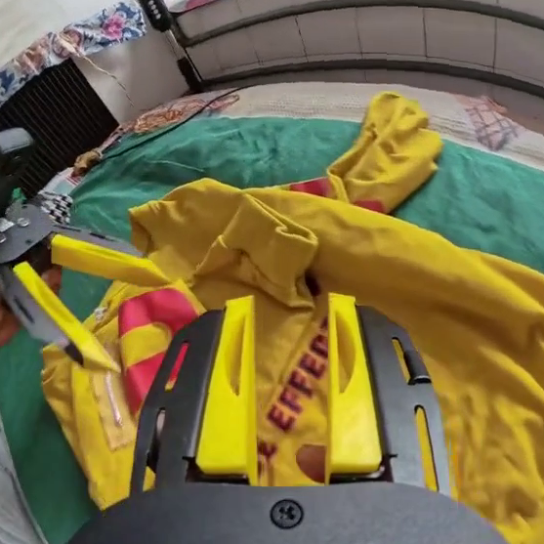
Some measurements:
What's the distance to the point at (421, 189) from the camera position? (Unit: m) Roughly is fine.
0.37m
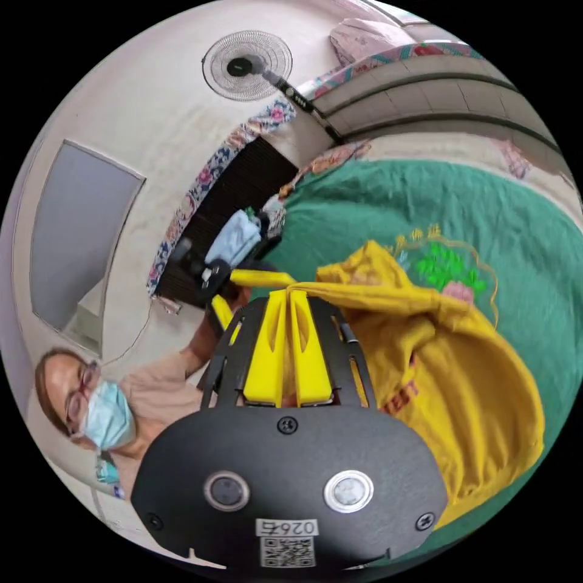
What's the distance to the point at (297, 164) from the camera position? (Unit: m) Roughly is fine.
1.37m
